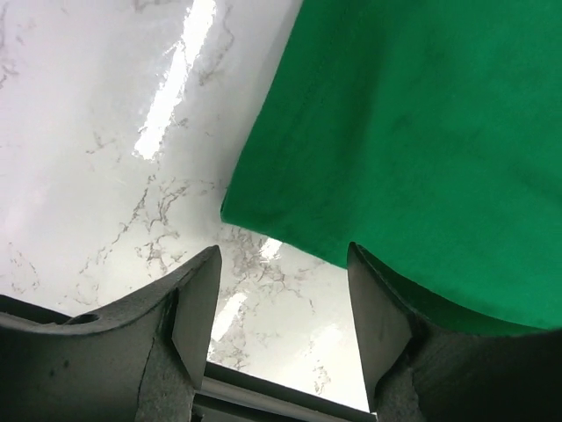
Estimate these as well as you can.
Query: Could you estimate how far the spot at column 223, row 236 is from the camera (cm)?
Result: 16.1cm.
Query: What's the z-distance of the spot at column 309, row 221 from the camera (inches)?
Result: 6.2in.
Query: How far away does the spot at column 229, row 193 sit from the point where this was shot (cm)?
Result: 14.8cm.
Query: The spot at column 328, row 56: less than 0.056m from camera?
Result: No.
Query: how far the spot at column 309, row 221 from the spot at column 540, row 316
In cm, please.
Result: 15.2cm.
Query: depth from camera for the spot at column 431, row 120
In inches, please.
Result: 5.6in.
